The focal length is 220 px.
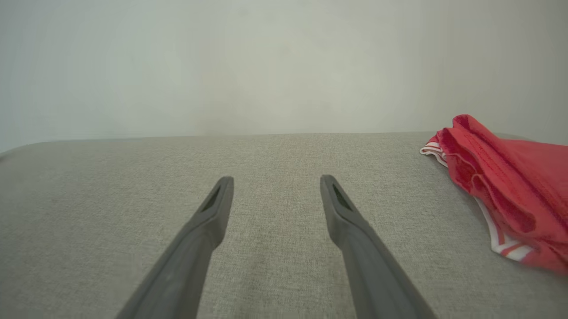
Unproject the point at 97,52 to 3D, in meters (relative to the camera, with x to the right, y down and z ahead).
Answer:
(-0.446, -0.257, 0.500)

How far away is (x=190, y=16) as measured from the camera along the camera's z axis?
1.412 feet

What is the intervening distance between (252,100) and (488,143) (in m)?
0.421

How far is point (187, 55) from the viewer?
0.472m

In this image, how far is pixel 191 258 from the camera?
0.220 feet

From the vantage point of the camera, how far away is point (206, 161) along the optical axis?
275 mm

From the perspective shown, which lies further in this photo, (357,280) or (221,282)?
(221,282)

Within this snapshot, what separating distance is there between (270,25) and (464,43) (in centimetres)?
36.0

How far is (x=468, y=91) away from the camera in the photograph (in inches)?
16.52

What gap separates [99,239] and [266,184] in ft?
0.493

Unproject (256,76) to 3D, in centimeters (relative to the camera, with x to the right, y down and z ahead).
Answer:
(-6.0, -18.0, 47.3)

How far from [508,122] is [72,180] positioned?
2.516 feet

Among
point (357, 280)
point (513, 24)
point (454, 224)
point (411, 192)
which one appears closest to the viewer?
point (357, 280)

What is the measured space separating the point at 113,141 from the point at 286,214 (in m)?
0.375

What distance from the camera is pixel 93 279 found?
146mm

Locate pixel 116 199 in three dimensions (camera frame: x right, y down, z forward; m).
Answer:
(-0.174, 0.042, 0.220)

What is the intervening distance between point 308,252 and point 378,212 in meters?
0.070

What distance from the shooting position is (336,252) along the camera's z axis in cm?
15.1

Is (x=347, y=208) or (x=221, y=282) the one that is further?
(x=221, y=282)

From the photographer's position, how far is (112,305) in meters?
0.131

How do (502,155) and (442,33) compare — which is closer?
(502,155)

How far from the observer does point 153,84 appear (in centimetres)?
52.1

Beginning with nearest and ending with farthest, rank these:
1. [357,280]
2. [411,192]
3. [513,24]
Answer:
[357,280]
[411,192]
[513,24]
